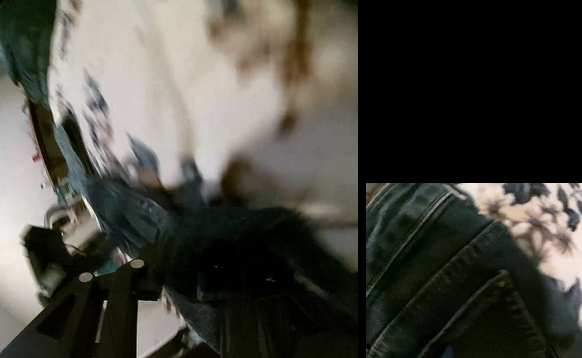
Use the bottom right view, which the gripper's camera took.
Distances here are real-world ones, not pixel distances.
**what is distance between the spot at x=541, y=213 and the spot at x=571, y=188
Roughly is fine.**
Measured point to point, the spot at x=541, y=213 and the spot at x=571, y=188 are 8 cm apart.

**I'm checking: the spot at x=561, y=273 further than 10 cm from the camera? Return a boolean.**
True

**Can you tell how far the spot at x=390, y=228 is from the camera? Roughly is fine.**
The spot at x=390, y=228 sits 9 cm from the camera.

